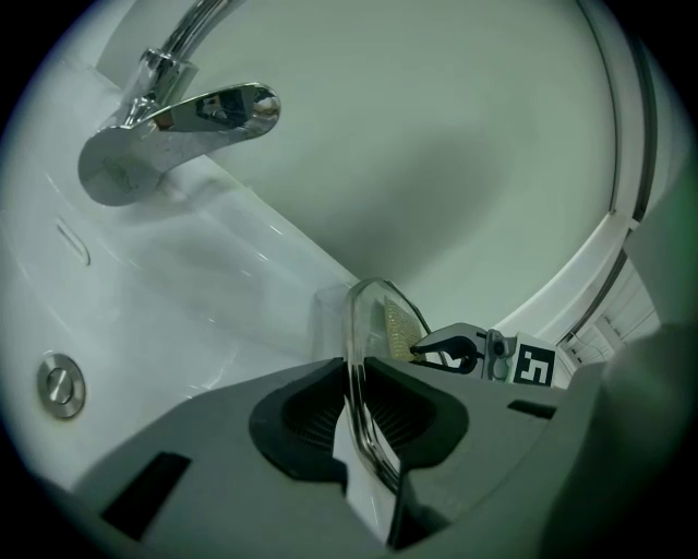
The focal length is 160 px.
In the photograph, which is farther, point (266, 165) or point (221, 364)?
point (266, 165)

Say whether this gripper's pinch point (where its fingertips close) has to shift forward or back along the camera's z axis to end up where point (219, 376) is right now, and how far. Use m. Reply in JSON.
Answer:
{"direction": "back", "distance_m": 0.023}

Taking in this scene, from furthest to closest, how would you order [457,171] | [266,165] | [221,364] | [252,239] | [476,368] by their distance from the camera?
[457,171], [266,165], [476,368], [252,239], [221,364]

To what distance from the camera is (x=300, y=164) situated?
0.23 metres

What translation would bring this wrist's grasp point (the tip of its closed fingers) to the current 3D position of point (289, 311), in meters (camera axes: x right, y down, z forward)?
(-0.068, -0.020, 0.047)

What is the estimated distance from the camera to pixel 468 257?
398 mm

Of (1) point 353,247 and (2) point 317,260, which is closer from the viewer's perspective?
(2) point 317,260

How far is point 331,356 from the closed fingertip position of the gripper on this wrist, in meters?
0.08

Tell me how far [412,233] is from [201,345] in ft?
1.23

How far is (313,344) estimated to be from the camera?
0.16 metres

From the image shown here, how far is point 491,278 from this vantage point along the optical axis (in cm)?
47.6

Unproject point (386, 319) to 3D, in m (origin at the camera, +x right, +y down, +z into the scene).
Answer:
(0.044, 0.049, 0.192)

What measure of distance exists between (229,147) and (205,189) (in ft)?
0.56

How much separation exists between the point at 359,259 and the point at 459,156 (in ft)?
0.99

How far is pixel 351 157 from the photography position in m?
0.24

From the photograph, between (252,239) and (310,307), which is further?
(310,307)

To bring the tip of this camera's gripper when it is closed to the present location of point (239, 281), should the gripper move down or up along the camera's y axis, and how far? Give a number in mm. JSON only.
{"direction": "up", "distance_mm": 51}

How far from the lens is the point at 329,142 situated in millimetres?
219

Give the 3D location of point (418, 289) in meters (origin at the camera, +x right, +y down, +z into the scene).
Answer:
(0.191, 0.031, 0.441)

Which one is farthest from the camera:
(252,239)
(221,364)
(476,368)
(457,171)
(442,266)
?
(442,266)

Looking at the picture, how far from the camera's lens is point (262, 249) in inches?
6.04

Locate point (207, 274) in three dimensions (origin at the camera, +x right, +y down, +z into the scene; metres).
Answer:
(-0.113, -0.003, 0.107)

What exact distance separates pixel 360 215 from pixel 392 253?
0.12 meters

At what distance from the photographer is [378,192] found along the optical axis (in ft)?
0.91

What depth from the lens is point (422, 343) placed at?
209 mm

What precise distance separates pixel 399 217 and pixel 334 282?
0.20 meters

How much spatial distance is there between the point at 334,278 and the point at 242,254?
105 mm
